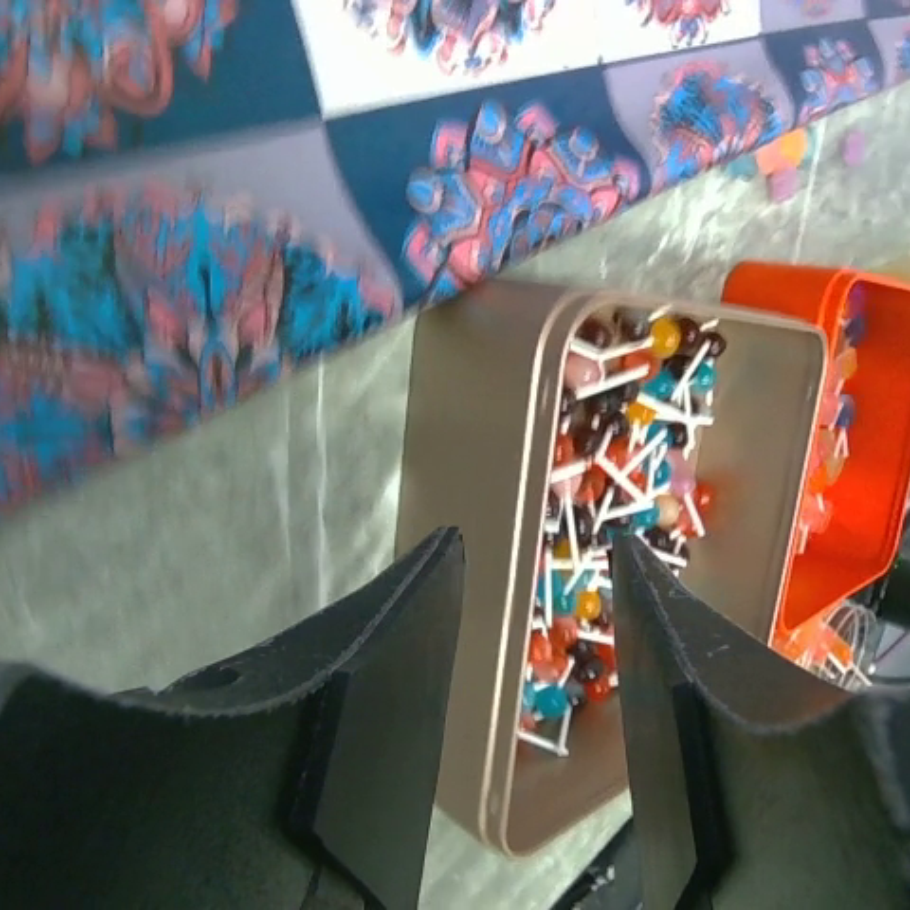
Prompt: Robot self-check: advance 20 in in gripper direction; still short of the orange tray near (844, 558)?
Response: No

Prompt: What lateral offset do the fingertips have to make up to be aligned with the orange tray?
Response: Right: 7.6 in

